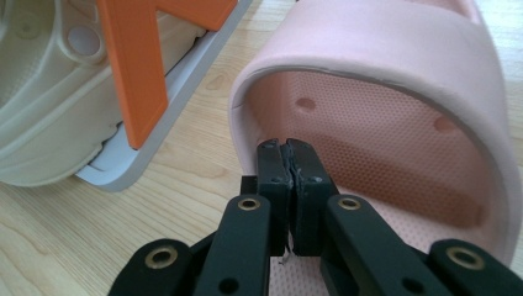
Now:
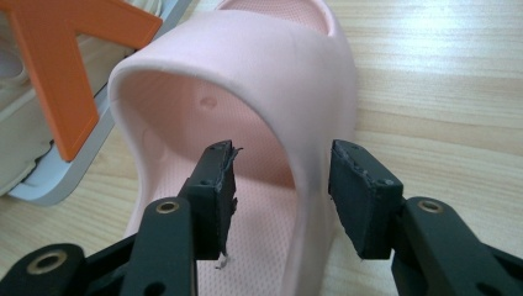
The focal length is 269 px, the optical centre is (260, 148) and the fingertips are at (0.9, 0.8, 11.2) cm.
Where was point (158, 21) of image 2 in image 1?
[233, 1]
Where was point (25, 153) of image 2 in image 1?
[94, 135]
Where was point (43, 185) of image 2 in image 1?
[110, 171]
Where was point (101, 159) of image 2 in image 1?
[167, 149]
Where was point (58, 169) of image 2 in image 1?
[125, 156]
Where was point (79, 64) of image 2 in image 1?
[156, 44]
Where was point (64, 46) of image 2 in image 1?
[144, 22]
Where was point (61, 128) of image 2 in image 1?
[132, 114]
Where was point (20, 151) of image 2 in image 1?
[89, 132]
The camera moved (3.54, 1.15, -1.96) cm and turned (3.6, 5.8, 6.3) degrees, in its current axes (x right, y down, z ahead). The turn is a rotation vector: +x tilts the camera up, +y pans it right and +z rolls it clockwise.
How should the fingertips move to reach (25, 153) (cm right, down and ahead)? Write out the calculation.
Same point in image 1: (94, 135)
Lens distortion: small
Corrected for the turn = (94, 135) rotated by (-3.6, -5.8, -6.3) degrees = (54, 173)
Shift in x = 54 - 25 = 29 px
Pixels from centre = 54 - 260 = -206 px
Depth = (focal length * move right - pixels from centre * move ahead) / shift = (269 * 3.54 - (-206) * (-1.96)) / 29 = (952.26 - 403.76) / 29 = 548.5 / 29 = 18.9 cm
Right of the camera ~ -16.7 cm
Down from the camera ~ 0.3 cm
Offset = (right, down, depth) - fingertips = (-16.7, 0.3, 18.9) - (0.9, 0.8, 11.2) = (-17.6, -0.5, 7.7) cm
Between the fingers? no
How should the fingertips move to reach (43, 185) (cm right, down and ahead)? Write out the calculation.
Same point in image 1: (110, 171)
Lens distortion: small
Corrected for the turn = (110, 171) rotated by (-3.6, -5.8, -6.3) degrees = (75, 209)
Shift in x = 75 - 43 = 32 px
Pixels from centre = 75 - 260 = -185 px
Depth = (focal length * move right - pixels from centre * move ahead) / shift = (269 * 3.54 - (-185) * (-1.96)) / 32 = (952.26 - 362.6) / 32 = 589.66 / 32 = 18.4 cm
Right of the camera ~ -15.0 cm
Down from the camera ~ 2.6 cm
Offset = (right, down, depth) - fingertips = (-15.0, 2.6, 18.4) - (0.9, 0.8, 11.2) = (-15.9, 1.8, 7.2) cm
Between the fingers? no
